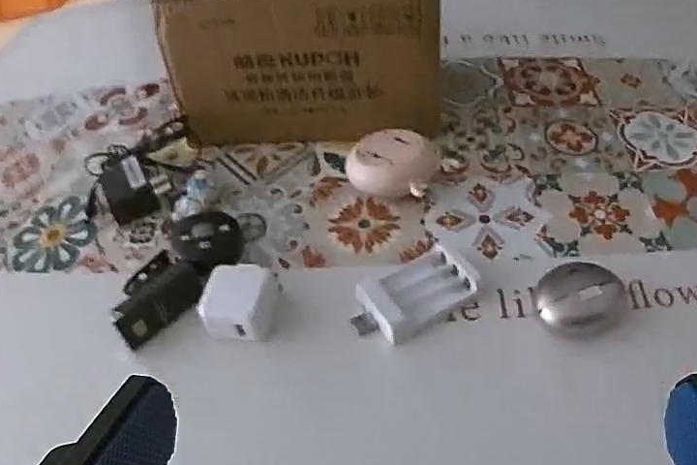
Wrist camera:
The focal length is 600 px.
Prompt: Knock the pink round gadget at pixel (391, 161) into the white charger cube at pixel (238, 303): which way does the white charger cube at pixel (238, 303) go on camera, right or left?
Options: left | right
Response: left

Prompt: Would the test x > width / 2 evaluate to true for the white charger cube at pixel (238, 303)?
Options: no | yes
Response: no

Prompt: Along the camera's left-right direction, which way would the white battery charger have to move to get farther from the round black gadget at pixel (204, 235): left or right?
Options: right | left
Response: right

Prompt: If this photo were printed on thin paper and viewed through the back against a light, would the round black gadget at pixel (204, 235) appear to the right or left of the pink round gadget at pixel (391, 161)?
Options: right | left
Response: right

